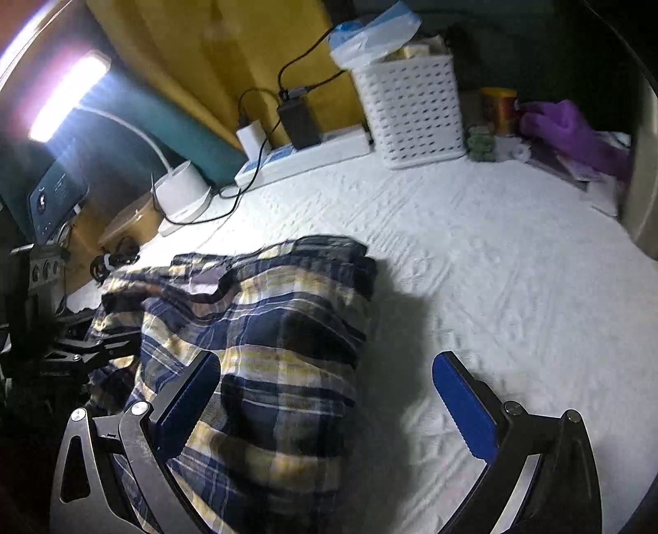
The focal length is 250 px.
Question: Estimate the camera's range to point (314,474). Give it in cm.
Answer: 7.6 cm

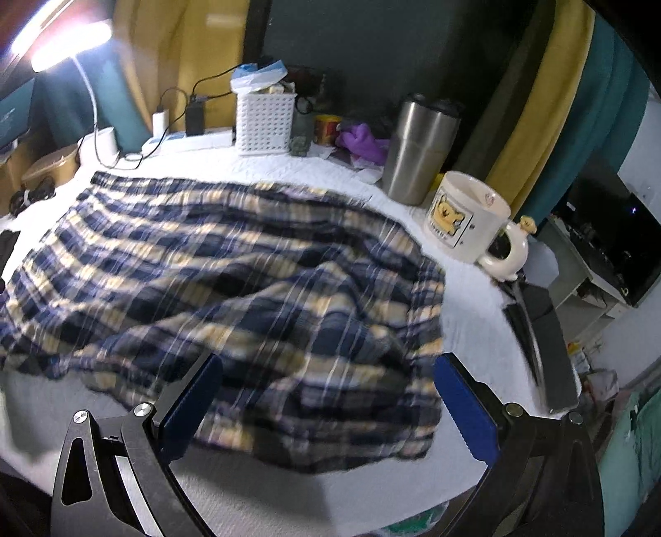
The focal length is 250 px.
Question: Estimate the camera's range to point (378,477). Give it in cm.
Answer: 12.6 cm

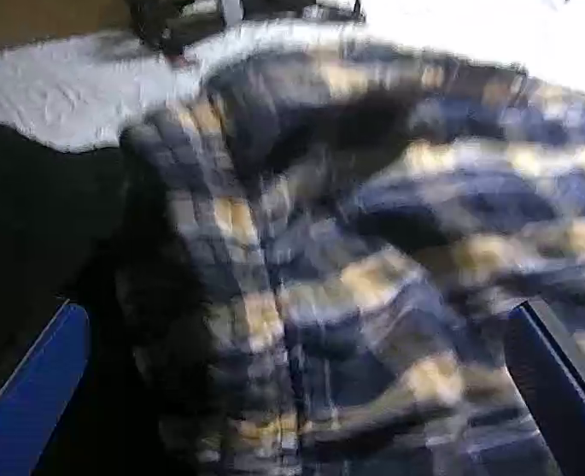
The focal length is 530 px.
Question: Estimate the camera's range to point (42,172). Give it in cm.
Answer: 18.6 cm

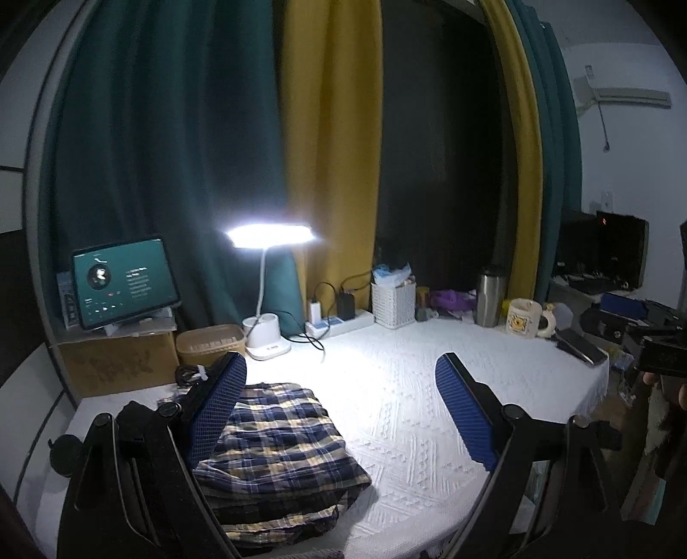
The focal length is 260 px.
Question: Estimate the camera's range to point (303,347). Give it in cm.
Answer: 62.3 cm

